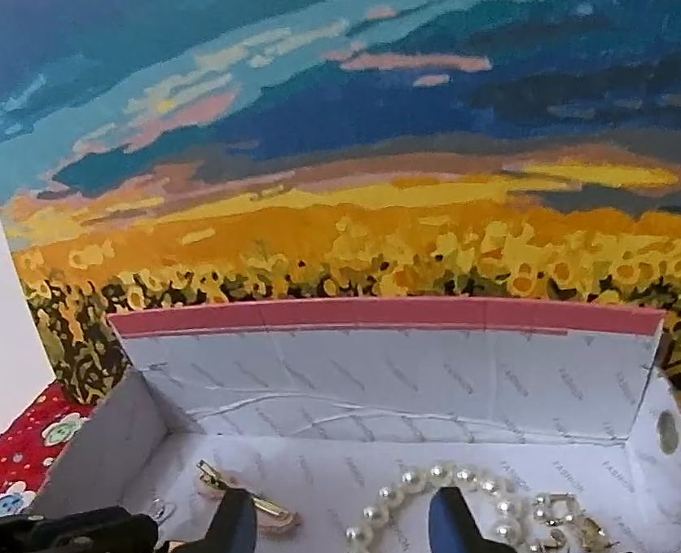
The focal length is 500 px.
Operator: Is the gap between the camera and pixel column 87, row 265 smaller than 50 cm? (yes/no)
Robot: Yes.
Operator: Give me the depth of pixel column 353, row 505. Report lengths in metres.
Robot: 0.220 m, roughly.
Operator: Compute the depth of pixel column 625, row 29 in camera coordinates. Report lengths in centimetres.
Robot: The camera is 16.8 cm from pixel column 625, row 29.
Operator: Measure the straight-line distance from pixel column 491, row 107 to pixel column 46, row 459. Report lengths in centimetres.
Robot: Roughly 34.6 cm in a straight line.
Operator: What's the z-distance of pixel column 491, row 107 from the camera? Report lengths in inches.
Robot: 7.8 in.
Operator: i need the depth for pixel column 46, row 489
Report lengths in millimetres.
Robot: Its depth is about 198 mm.
